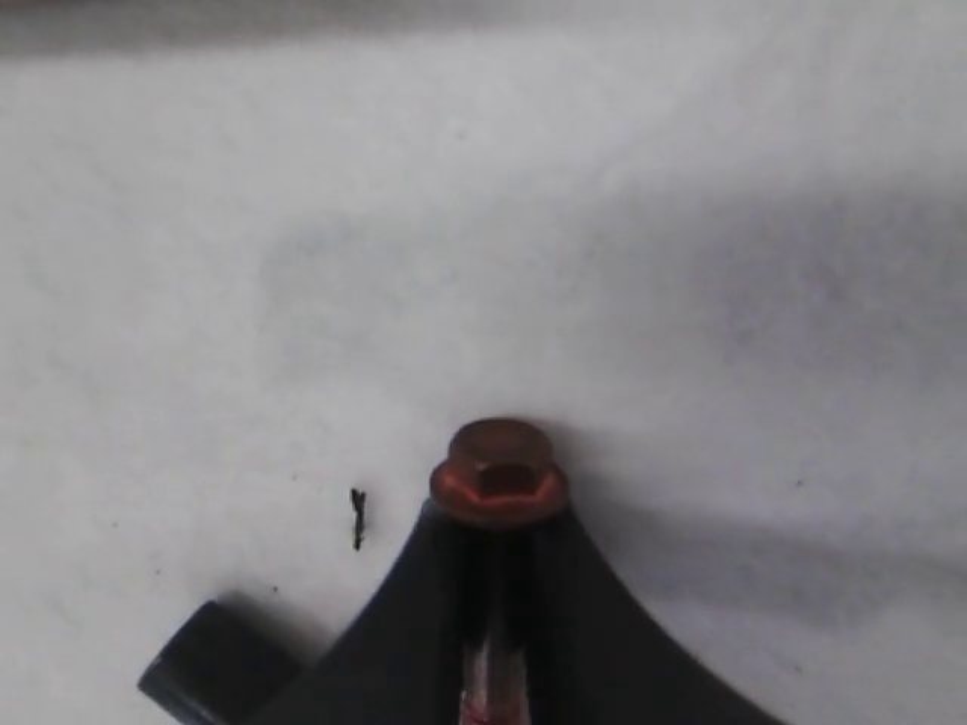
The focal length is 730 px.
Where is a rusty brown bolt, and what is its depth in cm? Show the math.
Position in the image: (499, 482)
Endpoints: (432, 474), (564, 474)
Size in pixels = 564 - 432 = 132 px
Physical size ≈ 1.9 cm
Depth = focal length * physical size / size in pixels = 730 * 1.9 / 132 = 10.5 cm
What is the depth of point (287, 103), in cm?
11.3
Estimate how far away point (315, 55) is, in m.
0.110
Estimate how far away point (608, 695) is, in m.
0.064
